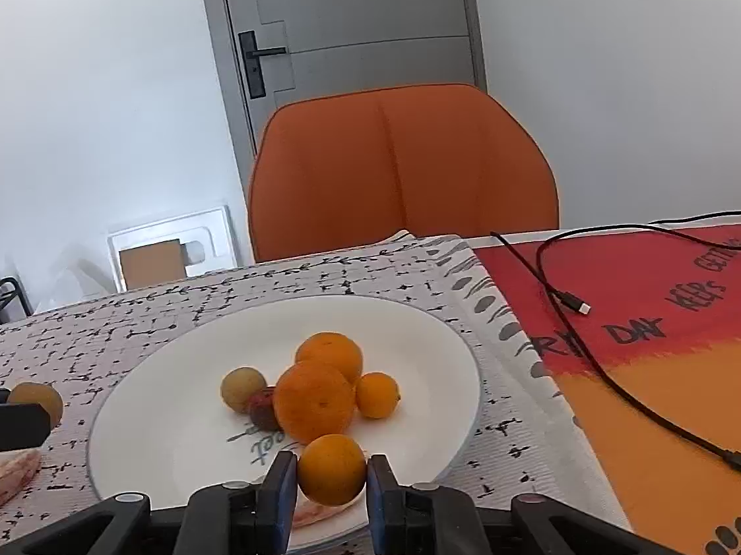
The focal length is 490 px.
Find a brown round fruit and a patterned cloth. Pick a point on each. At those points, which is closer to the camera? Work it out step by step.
Brown round fruit: pixel (242, 382), depth ~ 28.0 cm
Patterned cloth: pixel (528, 441), depth ~ 23.2 cm
Compare the depths: 23.2 < 28.0
Closer: patterned cloth
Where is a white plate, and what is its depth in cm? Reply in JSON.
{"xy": [165, 439], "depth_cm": 26.7}
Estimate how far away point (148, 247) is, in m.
1.645
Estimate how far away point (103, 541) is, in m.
0.070
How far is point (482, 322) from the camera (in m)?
0.328
